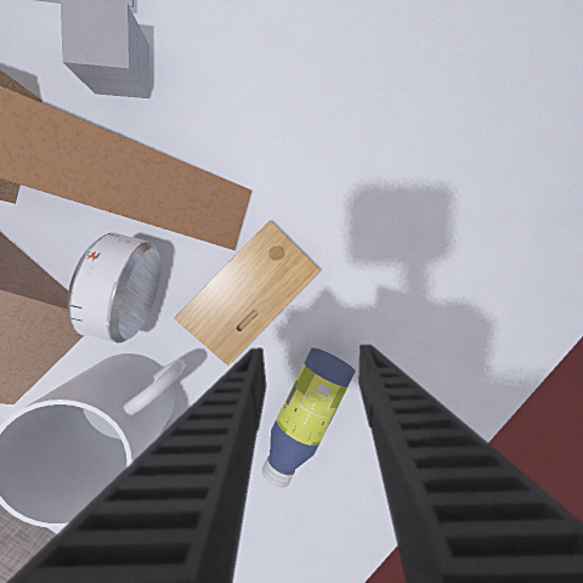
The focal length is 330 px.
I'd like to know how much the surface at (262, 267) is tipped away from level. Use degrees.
0
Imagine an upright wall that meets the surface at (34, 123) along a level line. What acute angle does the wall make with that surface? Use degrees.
69
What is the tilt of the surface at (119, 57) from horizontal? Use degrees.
0
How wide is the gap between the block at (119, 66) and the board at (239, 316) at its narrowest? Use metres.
0.152
